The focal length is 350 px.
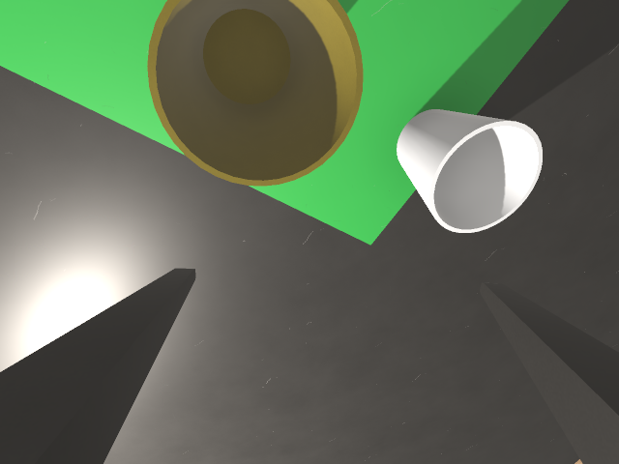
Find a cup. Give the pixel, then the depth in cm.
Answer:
(255,84), 23.7 cm

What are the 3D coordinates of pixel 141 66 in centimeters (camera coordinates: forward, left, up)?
(22.2, 10.6, 10.5)

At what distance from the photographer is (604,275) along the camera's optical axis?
1.455 feet

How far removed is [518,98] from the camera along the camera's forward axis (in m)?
0.288

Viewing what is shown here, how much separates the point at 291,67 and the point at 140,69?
0.096m

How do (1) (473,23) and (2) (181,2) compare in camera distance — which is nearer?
(2) (181,2)

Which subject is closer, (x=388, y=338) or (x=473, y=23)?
(x=473, y=23)

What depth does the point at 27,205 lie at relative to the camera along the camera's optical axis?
25.3 cm

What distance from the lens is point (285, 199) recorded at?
293 millimetres

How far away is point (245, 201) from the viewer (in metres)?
0.287

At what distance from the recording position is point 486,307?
430 mm

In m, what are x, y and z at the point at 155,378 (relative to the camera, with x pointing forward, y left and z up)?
(0.376, 0.165, -0.157)

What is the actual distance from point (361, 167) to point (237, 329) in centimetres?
20.5

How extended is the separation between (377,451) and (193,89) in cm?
60.8

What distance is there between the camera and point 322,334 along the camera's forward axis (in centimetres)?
39.4

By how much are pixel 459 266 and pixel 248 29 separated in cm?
30.5

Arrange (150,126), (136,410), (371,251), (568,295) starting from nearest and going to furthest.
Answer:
1. (150,126)
2. (371,251)
3. (136,410)
4. (568,295)

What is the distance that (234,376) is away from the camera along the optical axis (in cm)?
40.1
